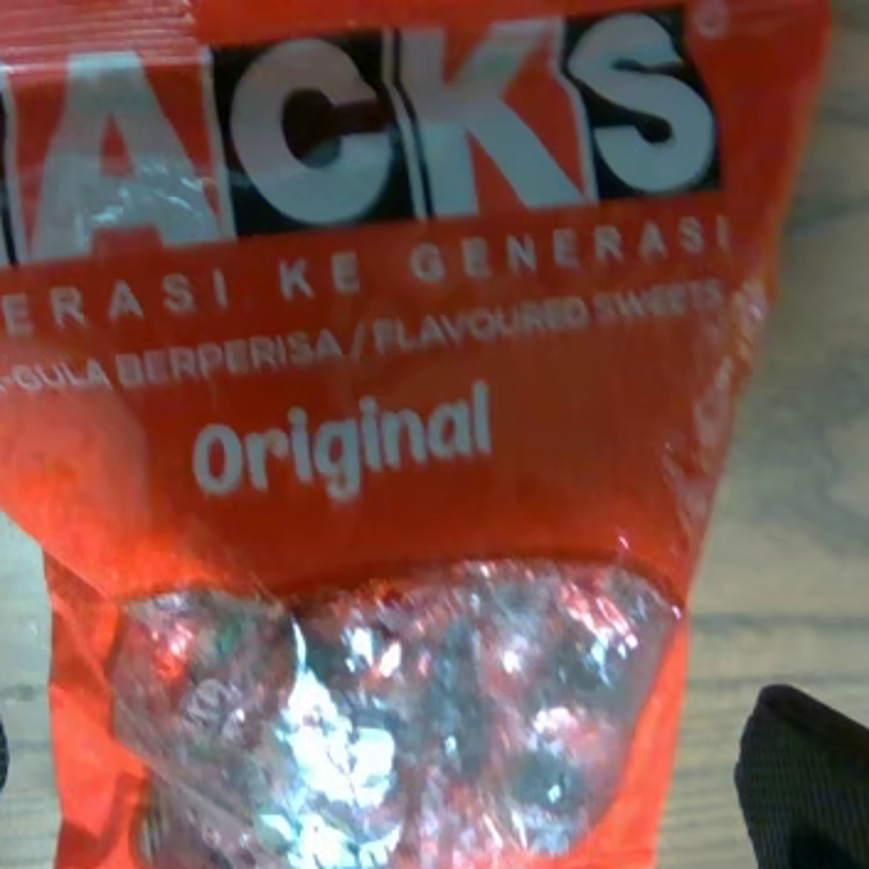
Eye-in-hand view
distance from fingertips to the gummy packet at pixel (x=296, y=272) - 5.4 cm
